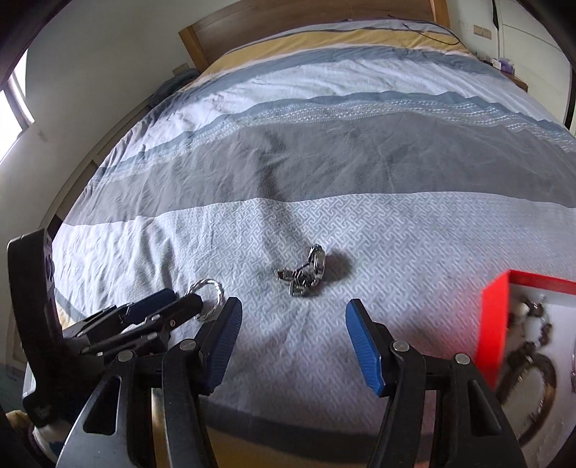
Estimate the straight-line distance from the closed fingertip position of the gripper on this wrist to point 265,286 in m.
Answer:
0.045

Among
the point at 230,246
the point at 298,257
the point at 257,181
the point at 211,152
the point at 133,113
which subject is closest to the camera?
the point at 298,257

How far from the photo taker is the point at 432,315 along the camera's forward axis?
120mm

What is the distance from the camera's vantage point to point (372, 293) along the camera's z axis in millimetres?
142

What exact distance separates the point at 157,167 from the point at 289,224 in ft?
1.188

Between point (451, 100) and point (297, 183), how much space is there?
1.054 feet

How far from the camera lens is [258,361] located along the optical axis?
13.8cm

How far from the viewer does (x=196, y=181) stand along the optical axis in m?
0.273

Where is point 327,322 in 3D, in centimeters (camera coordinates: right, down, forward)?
(2.3, 5.2, 14.3)

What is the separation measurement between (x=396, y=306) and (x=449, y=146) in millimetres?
193

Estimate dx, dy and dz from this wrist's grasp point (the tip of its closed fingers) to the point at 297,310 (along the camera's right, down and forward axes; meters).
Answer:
(0.002, 0.010, 0.024)

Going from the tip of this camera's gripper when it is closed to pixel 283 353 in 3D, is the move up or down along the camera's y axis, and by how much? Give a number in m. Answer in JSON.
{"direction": "down", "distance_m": 0.037}

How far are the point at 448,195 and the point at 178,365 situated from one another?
215mm

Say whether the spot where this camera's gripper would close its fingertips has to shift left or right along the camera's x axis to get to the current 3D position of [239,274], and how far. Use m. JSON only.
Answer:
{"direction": "left", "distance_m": 0.045}

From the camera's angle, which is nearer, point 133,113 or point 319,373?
point 319,373

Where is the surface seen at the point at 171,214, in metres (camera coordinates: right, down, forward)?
(-0.156, -0.039, 0.253)

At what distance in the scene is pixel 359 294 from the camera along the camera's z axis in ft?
0.479

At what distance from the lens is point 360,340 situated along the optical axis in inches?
3.49

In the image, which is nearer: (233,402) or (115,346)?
(115,346)

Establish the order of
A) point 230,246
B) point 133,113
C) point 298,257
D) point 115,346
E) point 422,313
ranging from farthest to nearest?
point 133,113
point 230,246
point 298,257
point 422,313
point 115,346

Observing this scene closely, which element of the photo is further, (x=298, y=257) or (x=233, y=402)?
(x=298, y=257)

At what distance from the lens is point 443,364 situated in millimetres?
63

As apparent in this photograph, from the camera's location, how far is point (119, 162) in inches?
22.21

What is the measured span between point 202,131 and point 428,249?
0.447m

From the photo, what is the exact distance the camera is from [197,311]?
163mm

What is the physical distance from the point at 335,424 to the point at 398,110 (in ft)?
1.179

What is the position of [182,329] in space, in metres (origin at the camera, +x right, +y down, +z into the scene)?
(-0.094, 0.072, 0.162)
